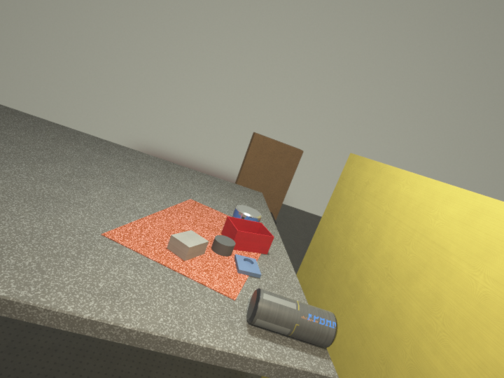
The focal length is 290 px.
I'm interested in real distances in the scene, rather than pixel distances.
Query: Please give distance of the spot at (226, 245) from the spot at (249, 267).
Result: Approx. 7cm
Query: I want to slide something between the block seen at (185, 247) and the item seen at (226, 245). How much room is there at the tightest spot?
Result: Approx. 3cm
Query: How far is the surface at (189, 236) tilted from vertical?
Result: Approx. 90 deg
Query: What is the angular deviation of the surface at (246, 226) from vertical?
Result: Approx. 0 deg
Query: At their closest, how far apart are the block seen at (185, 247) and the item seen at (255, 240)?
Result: Approx. 8cm
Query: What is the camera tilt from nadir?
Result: Approx. 78 deg
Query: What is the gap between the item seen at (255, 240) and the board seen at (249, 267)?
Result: Approx. 3cm
